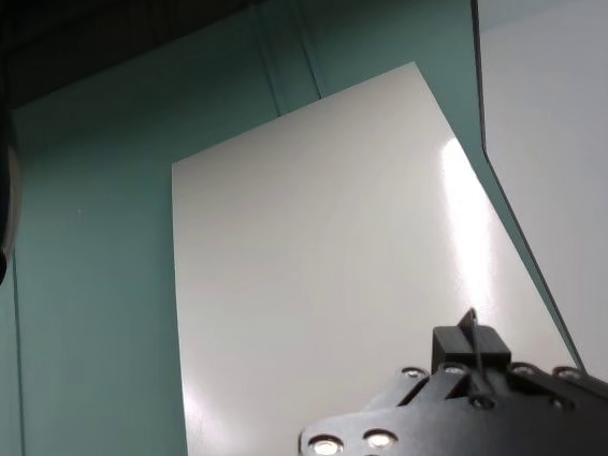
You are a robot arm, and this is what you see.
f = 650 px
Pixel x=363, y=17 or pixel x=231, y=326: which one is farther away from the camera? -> pixel x=363, y=17
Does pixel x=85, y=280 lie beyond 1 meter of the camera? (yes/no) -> Yes
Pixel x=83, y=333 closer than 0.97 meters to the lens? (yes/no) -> No
